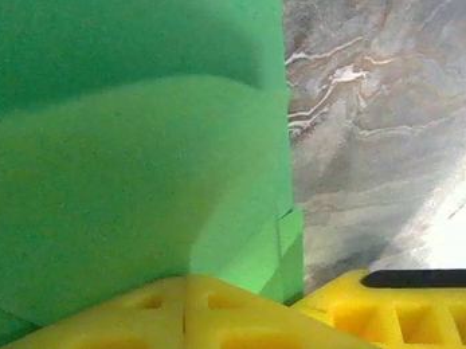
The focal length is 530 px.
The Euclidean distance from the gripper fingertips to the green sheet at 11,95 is 55 mm.
